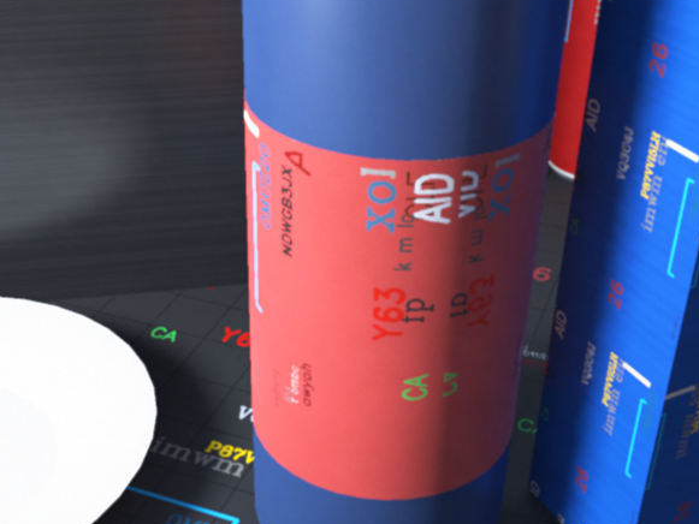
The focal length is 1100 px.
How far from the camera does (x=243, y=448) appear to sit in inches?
16.30

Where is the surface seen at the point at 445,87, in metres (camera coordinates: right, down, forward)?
(0.023, -0.042, 0.267)

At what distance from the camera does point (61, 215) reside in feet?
1.56

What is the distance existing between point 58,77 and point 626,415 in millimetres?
258

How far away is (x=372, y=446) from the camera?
32.6cm

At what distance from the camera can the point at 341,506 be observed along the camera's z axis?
341mm

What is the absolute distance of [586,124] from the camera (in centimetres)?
32.3

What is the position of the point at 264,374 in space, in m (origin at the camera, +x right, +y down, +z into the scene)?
(-0.026, 0.035, 0.339)

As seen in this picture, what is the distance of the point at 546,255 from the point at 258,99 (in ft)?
0.92

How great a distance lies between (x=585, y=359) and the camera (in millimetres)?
350

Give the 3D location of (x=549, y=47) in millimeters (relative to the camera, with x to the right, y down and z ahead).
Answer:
(51, -55, 280)

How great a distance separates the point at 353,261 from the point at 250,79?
0.183 ft

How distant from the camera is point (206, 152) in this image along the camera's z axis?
18.62 inches

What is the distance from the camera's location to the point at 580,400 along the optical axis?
35.7cm

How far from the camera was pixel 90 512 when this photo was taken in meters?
0.35

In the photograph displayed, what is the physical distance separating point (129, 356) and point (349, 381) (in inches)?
5.52
